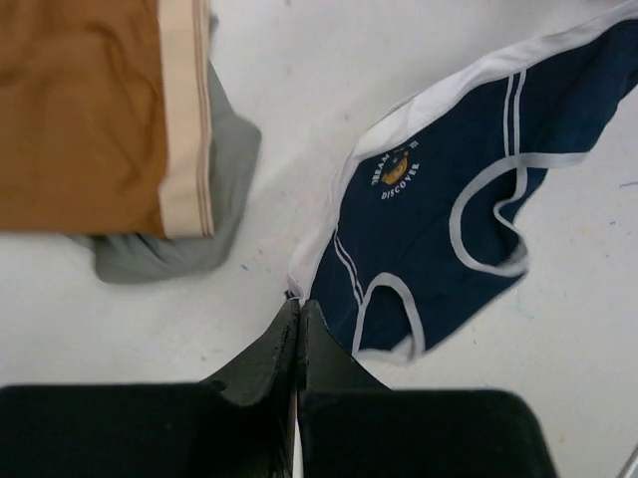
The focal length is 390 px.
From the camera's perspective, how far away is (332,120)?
344 mm

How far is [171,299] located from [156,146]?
0.408ft

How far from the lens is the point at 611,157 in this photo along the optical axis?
36.8 cm

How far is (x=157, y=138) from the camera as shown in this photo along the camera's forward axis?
1.035ft

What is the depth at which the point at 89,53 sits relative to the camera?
299mm

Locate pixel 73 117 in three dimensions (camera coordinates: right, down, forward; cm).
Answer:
(-19.0, -9.4, 28.9)

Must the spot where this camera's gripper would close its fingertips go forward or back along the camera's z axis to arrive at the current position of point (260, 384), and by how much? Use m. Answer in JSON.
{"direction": "back", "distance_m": 0.075}

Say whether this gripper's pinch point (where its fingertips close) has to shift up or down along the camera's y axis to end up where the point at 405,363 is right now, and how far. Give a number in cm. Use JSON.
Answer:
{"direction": "down", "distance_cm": 7.5}

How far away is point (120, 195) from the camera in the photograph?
0.953 ft

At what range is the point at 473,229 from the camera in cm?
32.1

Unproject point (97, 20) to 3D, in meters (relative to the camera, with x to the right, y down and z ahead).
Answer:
(-0.185, -0.179, 0.310)

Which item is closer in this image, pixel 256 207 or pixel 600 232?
pixel 256 207

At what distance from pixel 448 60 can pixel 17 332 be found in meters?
0.433

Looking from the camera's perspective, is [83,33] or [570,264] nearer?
[83,33]

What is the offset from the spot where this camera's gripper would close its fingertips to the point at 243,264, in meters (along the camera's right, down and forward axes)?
(-0.059, -0.006, 0.169)

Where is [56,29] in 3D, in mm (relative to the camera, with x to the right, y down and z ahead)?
(-214, -169, 306)

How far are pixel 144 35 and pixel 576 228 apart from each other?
412 millimetres

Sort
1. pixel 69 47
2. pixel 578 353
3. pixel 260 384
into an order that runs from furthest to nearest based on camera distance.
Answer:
pixel 578 353 → pixel 69 47 → pixel 260 384

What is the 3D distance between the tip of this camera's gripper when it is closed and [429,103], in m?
0.124

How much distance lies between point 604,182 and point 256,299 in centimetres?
33.9

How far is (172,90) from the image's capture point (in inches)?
12.62

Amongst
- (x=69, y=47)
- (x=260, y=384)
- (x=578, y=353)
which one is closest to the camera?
(x=260, y=384)

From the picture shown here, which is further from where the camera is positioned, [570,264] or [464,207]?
[570,264]

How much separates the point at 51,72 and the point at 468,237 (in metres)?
0.348

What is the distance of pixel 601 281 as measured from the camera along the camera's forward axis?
348 mm

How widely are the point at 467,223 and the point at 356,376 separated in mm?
266

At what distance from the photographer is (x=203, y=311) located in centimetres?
30.9
